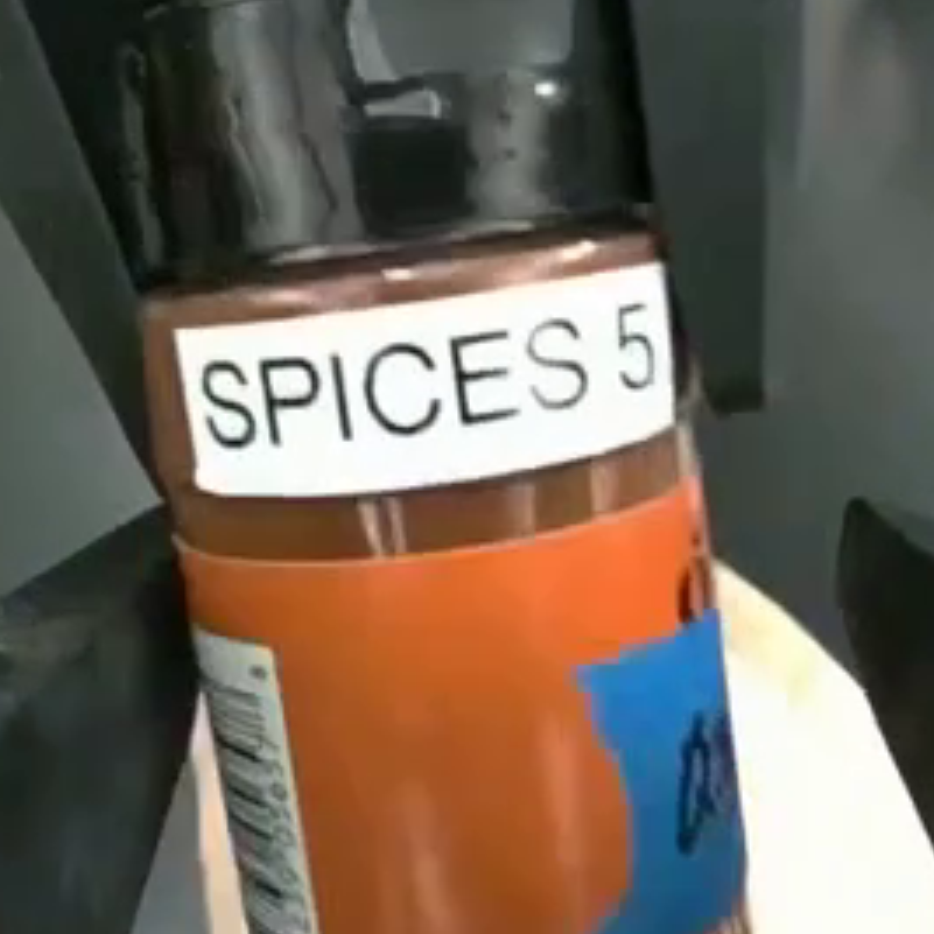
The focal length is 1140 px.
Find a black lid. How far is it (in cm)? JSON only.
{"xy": [386, 106], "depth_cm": 7.7}
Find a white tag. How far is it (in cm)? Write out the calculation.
Position in the image: (418, 393)
Edge pixels: (191, 425), (669, 357)
Span in the image = sqrt((669 - 191)^2 + (425 - 357)^2) = 483 px
Real span ≈ 3.5 cm
Distance = focal length * real span / span in the image = 1140 * 3.5 / 483 = 8.3 cm
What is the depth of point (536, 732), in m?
0.079
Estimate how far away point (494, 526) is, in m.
0.078
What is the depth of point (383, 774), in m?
0.080
